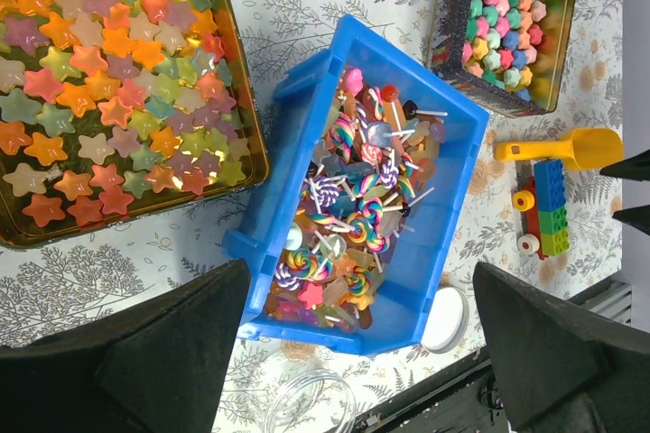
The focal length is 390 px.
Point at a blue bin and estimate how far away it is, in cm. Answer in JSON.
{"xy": [280, 187], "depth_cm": 27.2}
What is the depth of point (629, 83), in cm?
67.2
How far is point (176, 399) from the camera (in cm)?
9.4
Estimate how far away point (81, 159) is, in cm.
27.3
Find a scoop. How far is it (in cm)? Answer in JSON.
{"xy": [588, 149], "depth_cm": 53.6}
